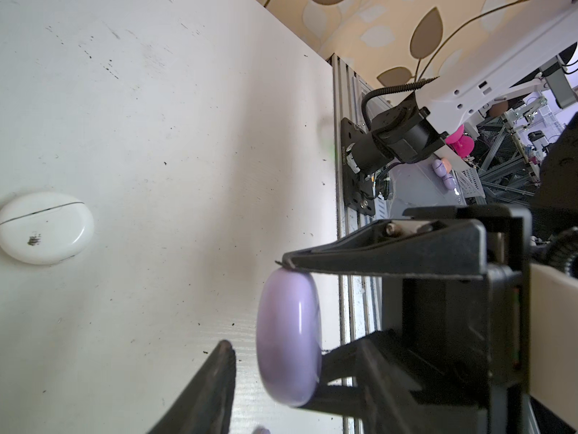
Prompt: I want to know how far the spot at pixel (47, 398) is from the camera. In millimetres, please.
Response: 160 millimetres

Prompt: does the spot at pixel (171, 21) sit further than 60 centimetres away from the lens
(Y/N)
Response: N

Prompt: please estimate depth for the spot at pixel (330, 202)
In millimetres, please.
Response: 387 millimetres

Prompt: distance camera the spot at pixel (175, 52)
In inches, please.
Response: 12.5 inches

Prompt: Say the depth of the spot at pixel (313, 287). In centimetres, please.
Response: 9.8 centimetres

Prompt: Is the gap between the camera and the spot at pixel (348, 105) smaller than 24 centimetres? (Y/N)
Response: N

